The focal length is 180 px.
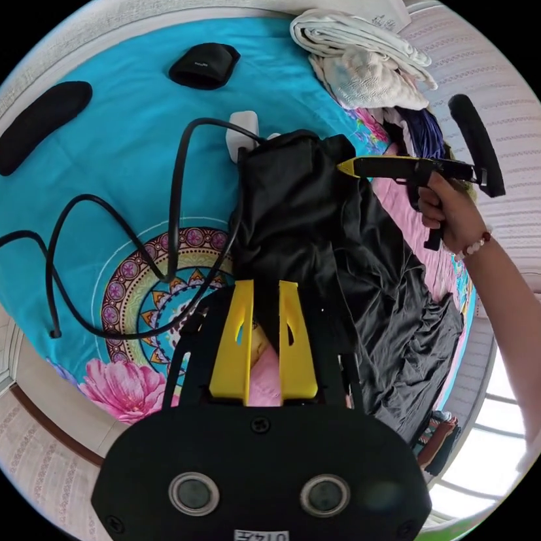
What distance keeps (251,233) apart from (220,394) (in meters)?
0.164

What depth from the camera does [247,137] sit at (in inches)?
7.15

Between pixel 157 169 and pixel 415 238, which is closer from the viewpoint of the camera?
pixel 157 169

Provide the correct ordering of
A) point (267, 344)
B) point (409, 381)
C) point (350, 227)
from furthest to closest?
1. point (409, 381)
2. point (350, 227)
3. point (267, 344)

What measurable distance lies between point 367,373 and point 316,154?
37.3cm

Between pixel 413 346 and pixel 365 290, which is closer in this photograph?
pixel 365 290

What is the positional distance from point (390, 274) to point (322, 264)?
0.609ft

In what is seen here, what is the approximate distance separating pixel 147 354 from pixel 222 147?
0.852 feet

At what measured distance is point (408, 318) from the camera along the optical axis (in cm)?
36.9

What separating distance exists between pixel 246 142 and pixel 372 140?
0.395m

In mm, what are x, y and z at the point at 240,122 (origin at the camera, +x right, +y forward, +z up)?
(-37, 187, 187)

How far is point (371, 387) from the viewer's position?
0.282m

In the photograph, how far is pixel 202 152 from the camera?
18.8 centimetres

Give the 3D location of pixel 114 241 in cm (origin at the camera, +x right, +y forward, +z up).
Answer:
(-16.2, 14.9, 3.2)

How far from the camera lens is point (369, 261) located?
0.266 meters

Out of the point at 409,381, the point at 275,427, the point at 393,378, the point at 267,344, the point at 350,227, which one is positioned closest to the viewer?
the point at 275,427

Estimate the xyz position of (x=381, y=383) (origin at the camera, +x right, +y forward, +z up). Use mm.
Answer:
(227, 287, -226)

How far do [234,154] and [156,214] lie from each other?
0.382 feet

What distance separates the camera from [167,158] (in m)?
0.169

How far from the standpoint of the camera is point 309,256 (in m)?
0.217

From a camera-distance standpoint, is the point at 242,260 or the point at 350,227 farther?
the point at 350,227

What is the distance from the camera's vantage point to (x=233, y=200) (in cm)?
20.4

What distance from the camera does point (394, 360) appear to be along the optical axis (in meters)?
0.332
